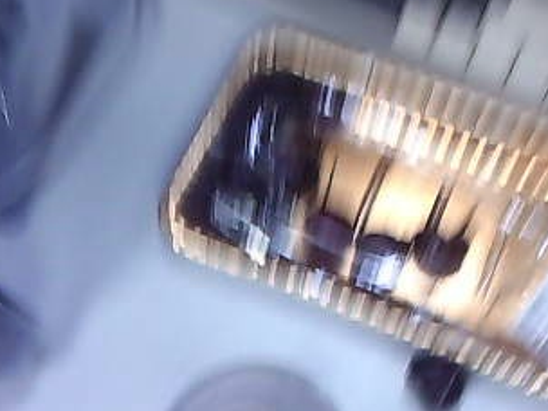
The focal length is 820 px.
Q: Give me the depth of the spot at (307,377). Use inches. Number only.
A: 16.4
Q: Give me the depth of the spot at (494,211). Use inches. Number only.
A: 16.1
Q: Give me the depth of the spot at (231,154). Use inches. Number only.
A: 17.4
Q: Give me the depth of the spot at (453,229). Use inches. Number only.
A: 16.2
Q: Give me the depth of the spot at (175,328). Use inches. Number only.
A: 17.1
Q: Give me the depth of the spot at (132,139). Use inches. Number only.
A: 18.8
